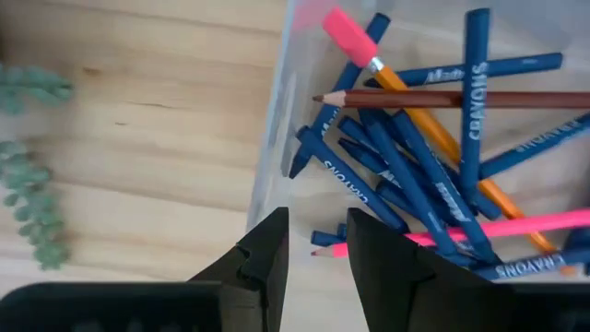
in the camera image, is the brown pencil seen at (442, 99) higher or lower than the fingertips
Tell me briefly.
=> In the camera image, the brown pencil seen at (442, 99) appears higher than the fingertips.
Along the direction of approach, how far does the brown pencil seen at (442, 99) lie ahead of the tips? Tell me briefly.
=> Something like 3.4 centimeters.
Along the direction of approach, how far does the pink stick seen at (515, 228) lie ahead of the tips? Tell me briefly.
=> Something like 3.2 centimeters.
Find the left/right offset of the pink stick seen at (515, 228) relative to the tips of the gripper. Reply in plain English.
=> 10.0 centimeters right to line up with the pink stick seen at (515, 228).
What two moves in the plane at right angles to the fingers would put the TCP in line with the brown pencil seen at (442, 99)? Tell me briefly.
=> Just 5.4 centimeters right and 3.8 centimeters up.
